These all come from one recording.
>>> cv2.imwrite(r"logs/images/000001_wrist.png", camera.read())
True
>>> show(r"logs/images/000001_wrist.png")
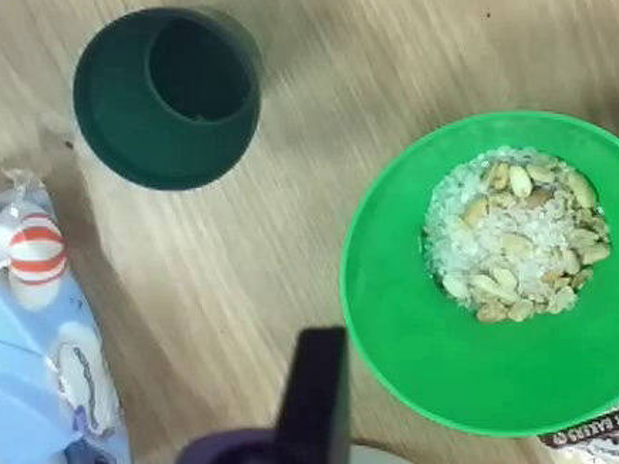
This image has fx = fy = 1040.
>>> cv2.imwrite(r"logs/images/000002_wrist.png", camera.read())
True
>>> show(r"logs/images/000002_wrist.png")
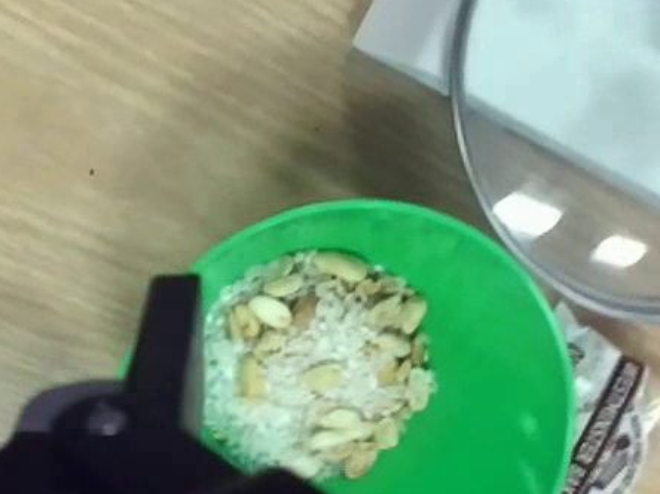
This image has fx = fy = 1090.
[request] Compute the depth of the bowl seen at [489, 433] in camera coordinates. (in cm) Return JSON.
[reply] {"result_cm": 40.8}
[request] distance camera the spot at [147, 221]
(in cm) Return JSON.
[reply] {"result_cm": 39.6}
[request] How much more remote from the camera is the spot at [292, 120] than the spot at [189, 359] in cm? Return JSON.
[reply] {"result_cm": 27.1}
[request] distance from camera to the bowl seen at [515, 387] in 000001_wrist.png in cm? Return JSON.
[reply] {"result_cm": 50.3}
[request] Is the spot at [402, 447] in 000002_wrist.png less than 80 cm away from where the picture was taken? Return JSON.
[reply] {"result": true}
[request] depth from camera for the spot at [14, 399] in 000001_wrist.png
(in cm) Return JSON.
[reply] {"result_cm": 50.8}
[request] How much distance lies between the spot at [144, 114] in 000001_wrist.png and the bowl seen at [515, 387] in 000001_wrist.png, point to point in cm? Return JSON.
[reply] {"result_cm": 21.9}
